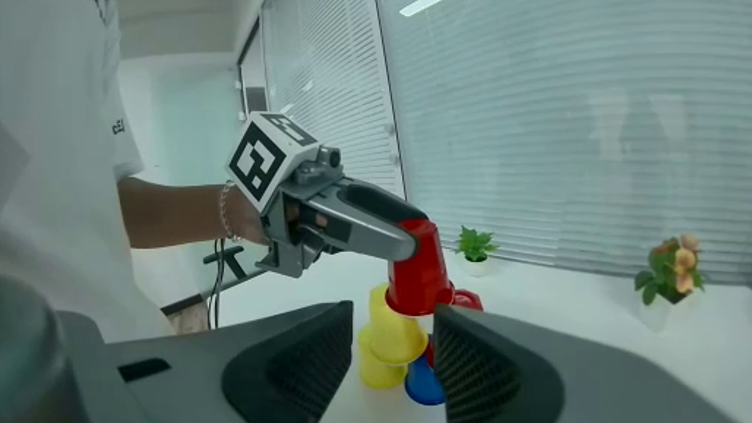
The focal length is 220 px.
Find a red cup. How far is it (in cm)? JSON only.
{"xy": [416, 265], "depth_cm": 17.9}
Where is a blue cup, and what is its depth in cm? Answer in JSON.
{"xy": [422, 384], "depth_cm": 21.7}
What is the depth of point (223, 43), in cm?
167.1
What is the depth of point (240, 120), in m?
1.896
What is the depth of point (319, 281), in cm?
54.7
